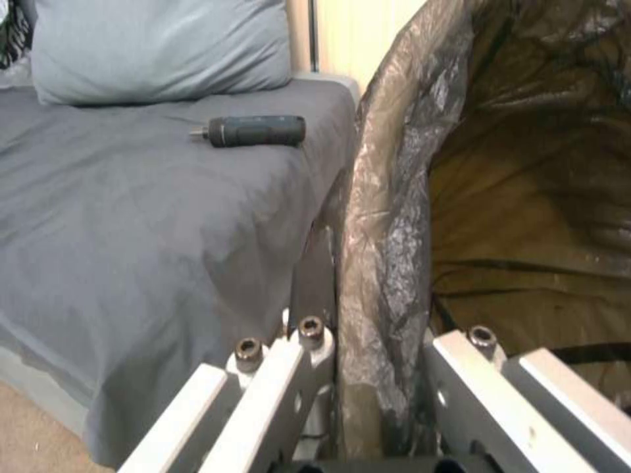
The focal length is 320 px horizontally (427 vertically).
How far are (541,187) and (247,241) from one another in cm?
33.2

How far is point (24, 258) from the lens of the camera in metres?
0.354

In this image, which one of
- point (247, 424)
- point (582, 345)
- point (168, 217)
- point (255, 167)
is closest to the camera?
point (247, 424)

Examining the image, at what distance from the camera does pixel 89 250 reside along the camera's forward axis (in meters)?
0.360

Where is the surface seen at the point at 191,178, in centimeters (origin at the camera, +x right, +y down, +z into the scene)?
(-18.6, -6.5, 48.1)

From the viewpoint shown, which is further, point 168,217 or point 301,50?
point 301,50

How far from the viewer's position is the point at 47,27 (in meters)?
0.772

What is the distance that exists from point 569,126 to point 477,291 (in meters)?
0.093

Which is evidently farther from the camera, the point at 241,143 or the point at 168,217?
the point at 241,143

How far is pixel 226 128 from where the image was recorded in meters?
0.559

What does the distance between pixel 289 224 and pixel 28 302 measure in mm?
333

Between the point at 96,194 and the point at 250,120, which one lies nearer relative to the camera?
the point at 96,194

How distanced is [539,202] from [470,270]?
0.178ft

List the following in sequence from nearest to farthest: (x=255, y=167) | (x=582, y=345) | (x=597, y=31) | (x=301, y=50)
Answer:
(x=597, y=31) < (x=582, y=345) < (x=255, y=167) < (x=301, y=50)

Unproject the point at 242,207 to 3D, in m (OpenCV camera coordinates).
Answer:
(-0.101, -0.030, 0.445)

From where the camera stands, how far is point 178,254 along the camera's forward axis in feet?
1.179

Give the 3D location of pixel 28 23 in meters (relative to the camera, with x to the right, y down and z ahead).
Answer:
(-0.954, -0.533, 1.063)

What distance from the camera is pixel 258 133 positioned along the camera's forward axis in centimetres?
56.0

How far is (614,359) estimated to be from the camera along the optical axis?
0.196 metres

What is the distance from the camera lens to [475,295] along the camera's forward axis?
22.7 cm

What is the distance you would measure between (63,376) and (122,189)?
0.217 m

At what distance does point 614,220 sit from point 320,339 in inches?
8.41

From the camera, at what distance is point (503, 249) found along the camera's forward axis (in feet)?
0.729
